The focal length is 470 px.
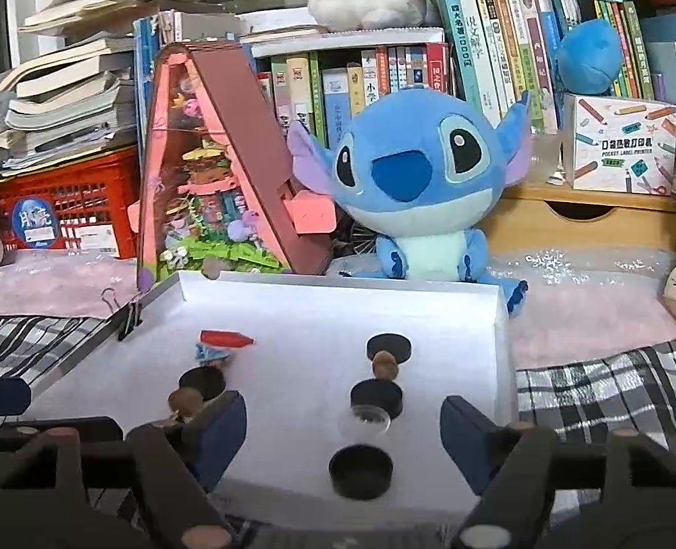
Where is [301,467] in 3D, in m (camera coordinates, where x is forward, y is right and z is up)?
(0.254, -0.021, -0.108)

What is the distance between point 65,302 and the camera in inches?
18.25

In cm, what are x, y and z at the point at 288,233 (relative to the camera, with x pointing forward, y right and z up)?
(42.9, -4.4, 3.7)

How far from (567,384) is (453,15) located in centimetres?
37.2

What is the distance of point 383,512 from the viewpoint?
0.635 ft

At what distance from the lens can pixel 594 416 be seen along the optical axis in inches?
10.15

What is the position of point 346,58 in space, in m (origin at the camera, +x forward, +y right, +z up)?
(0.486, 0.008, 0.236)

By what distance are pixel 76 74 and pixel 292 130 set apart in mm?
277

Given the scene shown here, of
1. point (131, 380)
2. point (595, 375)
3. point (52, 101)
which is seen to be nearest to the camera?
point (595, 375)

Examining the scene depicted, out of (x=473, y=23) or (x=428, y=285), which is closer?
(x=428, y=285)

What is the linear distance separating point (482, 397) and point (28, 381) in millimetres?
340

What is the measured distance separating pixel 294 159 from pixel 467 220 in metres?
0.178

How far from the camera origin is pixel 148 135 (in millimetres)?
390

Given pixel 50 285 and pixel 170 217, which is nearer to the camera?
pixel 170 217

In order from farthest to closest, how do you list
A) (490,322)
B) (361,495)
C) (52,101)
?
1. (52,101)
2. (490,322)
3. (361,495)

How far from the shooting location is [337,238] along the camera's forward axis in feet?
1.716

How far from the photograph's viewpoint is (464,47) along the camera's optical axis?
17.57 inches

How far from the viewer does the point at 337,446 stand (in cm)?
26.8

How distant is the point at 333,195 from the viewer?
0.420 metres

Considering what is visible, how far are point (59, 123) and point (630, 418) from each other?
0.637 meters

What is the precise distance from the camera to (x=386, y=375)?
31.6cm

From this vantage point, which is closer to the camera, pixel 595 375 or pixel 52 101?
pixel 595 375

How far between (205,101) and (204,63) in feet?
0.113
